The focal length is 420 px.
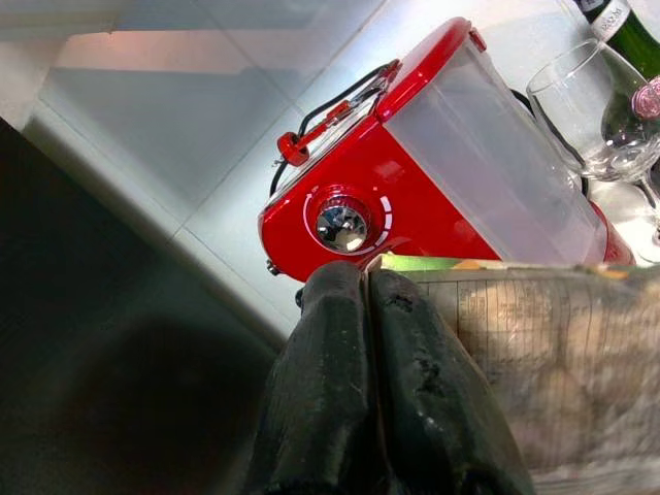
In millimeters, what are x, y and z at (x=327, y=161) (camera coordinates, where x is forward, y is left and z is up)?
(319, 2, 63)

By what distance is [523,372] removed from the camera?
10.4 cm

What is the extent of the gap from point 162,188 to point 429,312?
2.066 feet

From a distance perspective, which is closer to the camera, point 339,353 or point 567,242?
point 339,353

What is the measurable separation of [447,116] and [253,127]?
325 mm

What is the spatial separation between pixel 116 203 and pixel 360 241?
465 millimetres

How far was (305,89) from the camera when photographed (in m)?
0.518

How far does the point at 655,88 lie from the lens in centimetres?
34.2

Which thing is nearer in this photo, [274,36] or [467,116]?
[467,116]

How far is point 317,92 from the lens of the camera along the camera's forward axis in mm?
516

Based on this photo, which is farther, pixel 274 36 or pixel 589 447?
pixel 274 36

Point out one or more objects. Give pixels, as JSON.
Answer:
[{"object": "wine glass", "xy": [592, 112]}]

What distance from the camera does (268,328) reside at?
2.333 ft

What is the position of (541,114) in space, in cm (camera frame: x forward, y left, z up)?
(39.6, -20.3, 12.4)

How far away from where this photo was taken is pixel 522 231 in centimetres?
32.9

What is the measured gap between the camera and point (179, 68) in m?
0.529

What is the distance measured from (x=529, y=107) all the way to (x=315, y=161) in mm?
228

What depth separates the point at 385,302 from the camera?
0.241 ft
